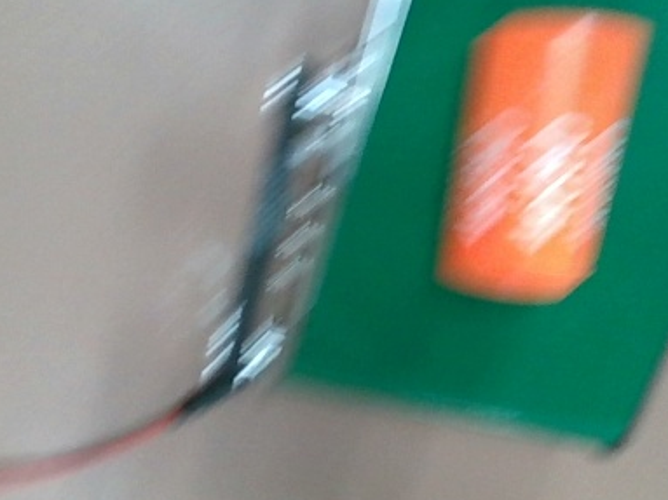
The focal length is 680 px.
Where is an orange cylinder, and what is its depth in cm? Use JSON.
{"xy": [553, 81], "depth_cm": 22.0}
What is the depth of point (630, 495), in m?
0.379
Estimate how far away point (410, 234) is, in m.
0.252
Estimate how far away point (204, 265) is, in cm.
31.7
